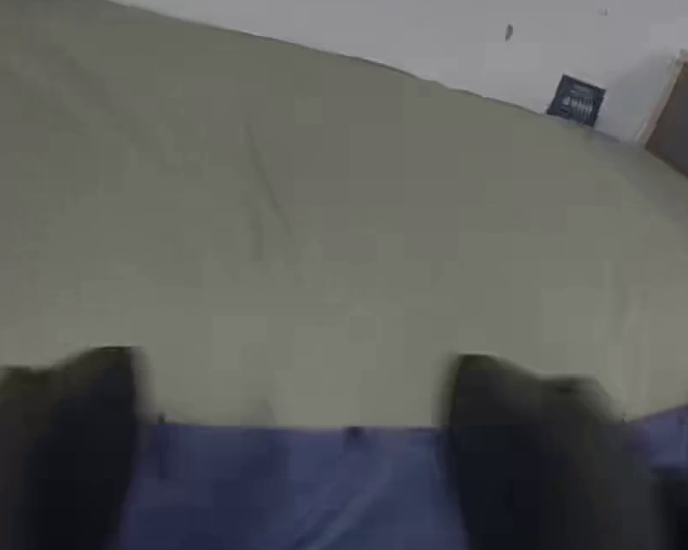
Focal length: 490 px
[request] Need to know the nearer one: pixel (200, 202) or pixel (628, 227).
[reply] pixel (200, 202)
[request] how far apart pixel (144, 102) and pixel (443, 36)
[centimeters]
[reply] 86.3
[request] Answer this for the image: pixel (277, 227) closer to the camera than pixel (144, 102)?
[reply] Yes.
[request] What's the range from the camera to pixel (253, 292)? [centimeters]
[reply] 42.5
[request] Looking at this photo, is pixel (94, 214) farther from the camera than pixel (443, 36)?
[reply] No.
